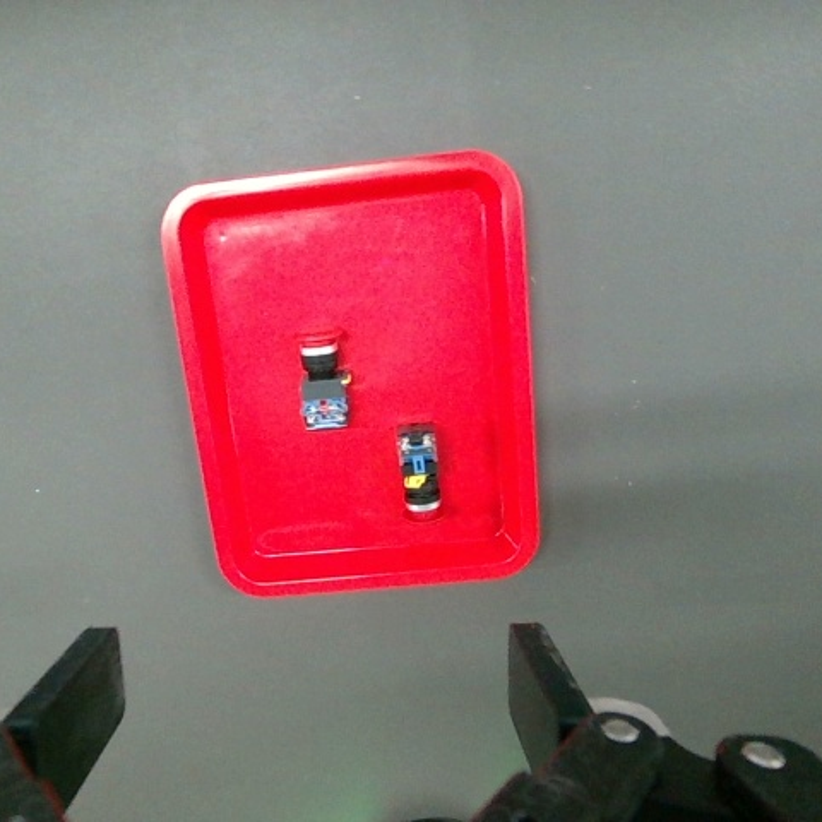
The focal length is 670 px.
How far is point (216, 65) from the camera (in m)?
0.483
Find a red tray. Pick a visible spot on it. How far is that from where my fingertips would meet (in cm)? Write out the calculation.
Where the fingertips would meet: pixel (318, 669), depth ≈ 16.4 cm
Red tray: pixel (391, 256), depth ≈ 51.0 cm
Ahead = object depth − fingertip depth = 51.0 − 16.4 = 34.6 cm
Right of the fingertips ≈ 3.4 cm
Down from the fingertips ≈ -18.7 cm
Straight-line distance = √(ahead² + right² + down²) = √(34.6² + 3.4² + (-18.7)²) = 39.5 cm
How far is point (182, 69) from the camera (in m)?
0.485
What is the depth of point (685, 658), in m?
0.577
